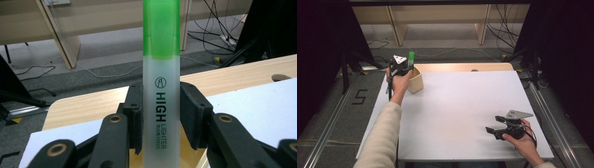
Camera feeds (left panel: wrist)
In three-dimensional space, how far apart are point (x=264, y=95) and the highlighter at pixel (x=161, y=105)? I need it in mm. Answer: I'd say 317mm.
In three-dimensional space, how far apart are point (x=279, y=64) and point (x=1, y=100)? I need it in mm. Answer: I'd say 1657mm.
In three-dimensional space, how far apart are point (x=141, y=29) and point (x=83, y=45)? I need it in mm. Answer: I'd say 840mm.
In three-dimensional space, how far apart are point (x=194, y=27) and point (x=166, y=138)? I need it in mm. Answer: I'd say 2195mm.
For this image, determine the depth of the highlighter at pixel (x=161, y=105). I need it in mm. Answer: Maybe 89mm.
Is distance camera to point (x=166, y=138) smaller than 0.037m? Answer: No
